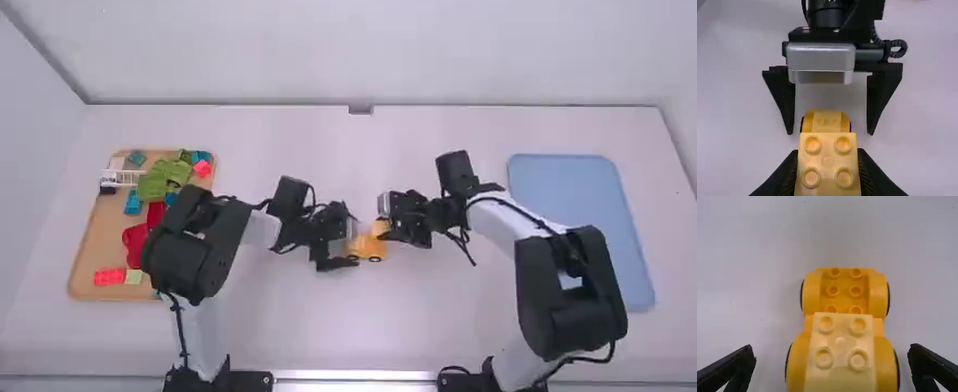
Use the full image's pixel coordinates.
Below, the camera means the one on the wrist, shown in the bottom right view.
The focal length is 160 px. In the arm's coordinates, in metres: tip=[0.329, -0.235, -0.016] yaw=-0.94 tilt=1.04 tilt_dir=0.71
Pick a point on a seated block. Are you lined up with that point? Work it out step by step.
Seated block: at (840, 355)
Going straight down, the gripper lands at: (831, 353)
Error right in the image: about 0.006 m
Error up in the image: about -0.005 m
Image right, in the arm's axes = (cos(yaw), sin(yaw)) = (cos(-0.94), sin(-0.94)) = (0.590, -0.808)
Image up, in the arm's axes = (-sin(yaw), cos(yaw)) = (0.808, 0.590)
Move = error right * image right + error up * image up = 0.006 * (0.590, -0.808) + (-0.005) * (0.808, 0.590) = (-0.001, -0.008) m
New position = tip + move = (0.329, -0.235) + (-0.001, -0.008) = (0.328, -0.243) m
Length of the move = sqrt((-0.001)^2 + (-0.008)^2) = 0.008 m
Lined up (within 0.02 m)? 0.008 < 0.02, so yes
